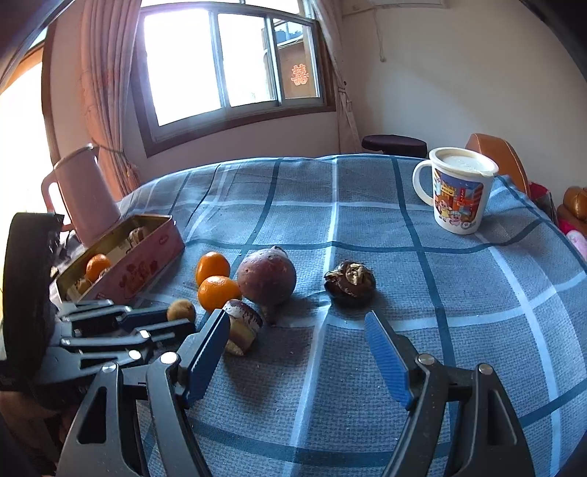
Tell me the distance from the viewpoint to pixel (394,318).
16.6cm
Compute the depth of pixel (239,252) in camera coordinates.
27.1cm
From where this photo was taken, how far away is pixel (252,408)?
12.1cm
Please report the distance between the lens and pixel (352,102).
204.7cm
